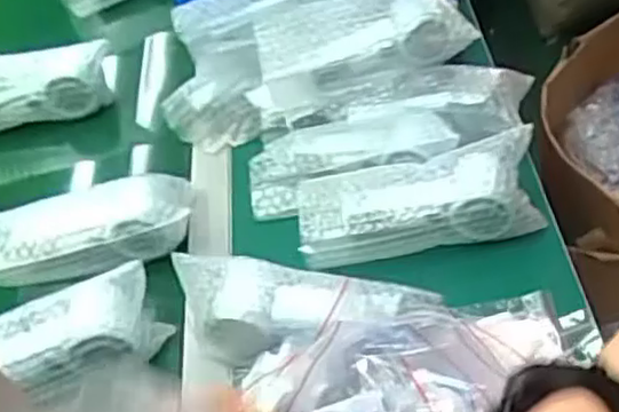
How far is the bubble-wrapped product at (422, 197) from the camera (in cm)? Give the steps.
Edge pixels: (299, 247), (528, 195)
Actual size ≈ 20.8 cm
Apparent size = sqrt((528 - 299)^2 + (247 - 195)^2) = 235 px
Focal length ≈ 790 px
Distance from the camera = focal length * actual size / apparent size = 790 * 20.8 / 235 = 69.9 cm
